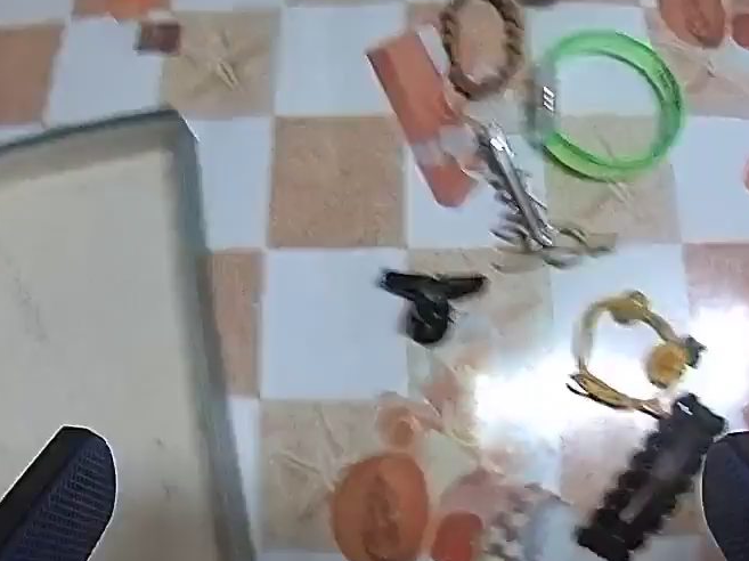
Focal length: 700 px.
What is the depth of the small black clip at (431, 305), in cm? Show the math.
Physical size ~ 3.0 cm
Edges: (429, 346), (433, 276)
Size in the image = sqrt((433 - 429)**2 + (346 - 276)**2) = 70 px
Distance from the camera = focal length * physical size / size in the image = 700 * 3.0 / 70 = 30.0 cm
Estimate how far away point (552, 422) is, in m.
0.286
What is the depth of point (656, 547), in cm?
26.7
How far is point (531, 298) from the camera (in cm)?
30.4
